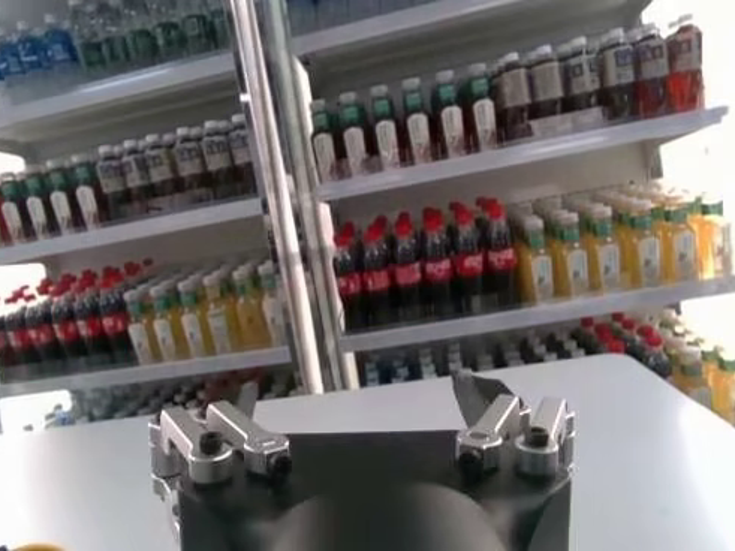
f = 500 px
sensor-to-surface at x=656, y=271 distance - 109 centimeters.
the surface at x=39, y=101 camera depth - 121 centimeters.
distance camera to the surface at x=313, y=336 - 107 centimeters.
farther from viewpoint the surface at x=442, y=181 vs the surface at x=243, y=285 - The surface at x=442, y=181.
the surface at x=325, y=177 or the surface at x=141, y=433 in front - The surface at x=141, y=433.
